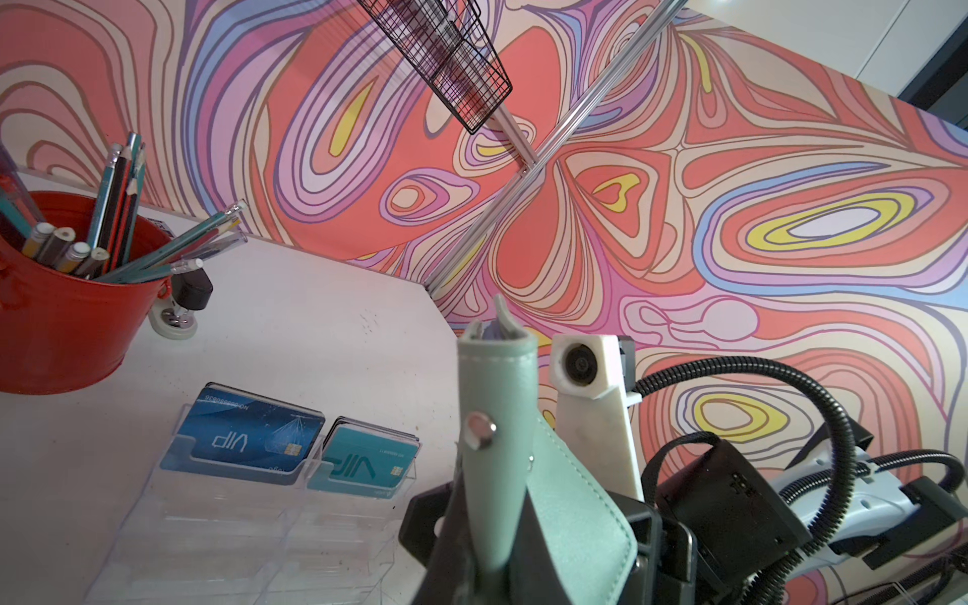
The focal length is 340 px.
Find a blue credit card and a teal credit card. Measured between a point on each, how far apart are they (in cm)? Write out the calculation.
Blue credit card: at (250, 431), depth ≈ 25.3 cm
Teal credit card: at (368, 457), depth ≈ 30.9 cm
Gap in the image plane ≈ 8.1 cm
Depth gap = 30.9 - 25.3 = 5.6 cm
Total distance = √(gap in the image plane² + depth gap²) = √(8.1² + 5.6²) = 9.8 cm
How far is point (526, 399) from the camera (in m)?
0.065
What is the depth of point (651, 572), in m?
0.134
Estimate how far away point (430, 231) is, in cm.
89.3
